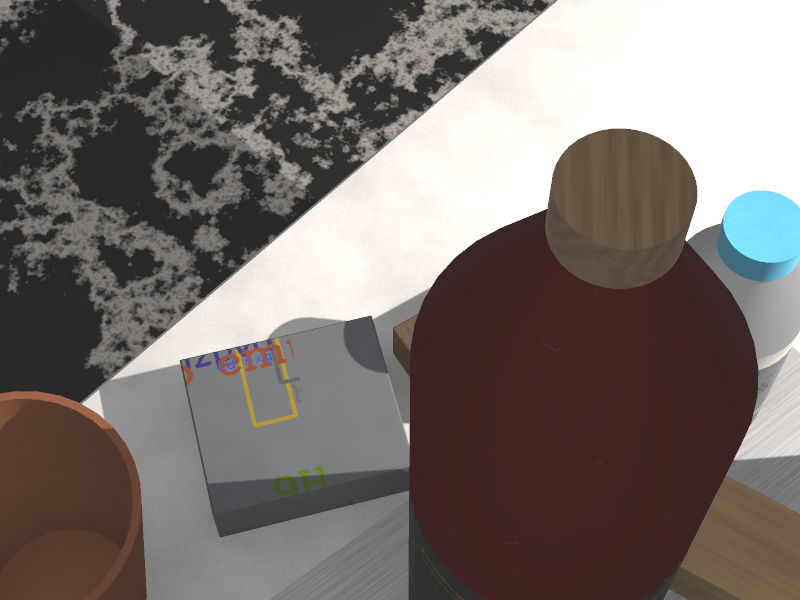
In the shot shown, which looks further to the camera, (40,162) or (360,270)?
(40,162)

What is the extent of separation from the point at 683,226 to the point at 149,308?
3.944 feet

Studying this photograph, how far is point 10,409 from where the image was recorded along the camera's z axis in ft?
1.69

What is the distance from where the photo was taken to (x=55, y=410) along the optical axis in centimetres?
51.5

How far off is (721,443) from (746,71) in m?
0.39

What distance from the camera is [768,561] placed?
55.4 cm

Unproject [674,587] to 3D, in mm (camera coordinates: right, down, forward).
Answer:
(108, 114, 573)

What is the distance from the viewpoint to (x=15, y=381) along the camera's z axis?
1417mm

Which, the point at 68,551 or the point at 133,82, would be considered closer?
the point at 68,551

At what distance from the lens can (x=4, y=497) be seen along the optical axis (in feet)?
1.82

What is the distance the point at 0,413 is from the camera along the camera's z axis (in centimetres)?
51.7

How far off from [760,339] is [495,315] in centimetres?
22.4

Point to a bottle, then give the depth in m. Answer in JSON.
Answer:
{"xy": [576, 390], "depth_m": 0.326}

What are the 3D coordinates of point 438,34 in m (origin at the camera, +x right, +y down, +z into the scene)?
(0.043, -0.297, 1.626)

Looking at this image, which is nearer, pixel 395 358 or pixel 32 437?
pixel 32 437

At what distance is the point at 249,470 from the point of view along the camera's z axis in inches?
22.61

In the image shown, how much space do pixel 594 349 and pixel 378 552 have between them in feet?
0.94

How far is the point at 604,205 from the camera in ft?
0.97
